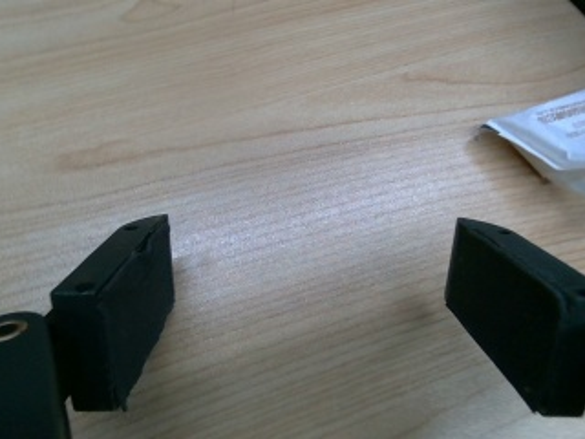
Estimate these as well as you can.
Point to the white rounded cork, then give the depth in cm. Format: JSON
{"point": null, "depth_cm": null}

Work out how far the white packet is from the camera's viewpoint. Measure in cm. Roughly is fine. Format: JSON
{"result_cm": 13}

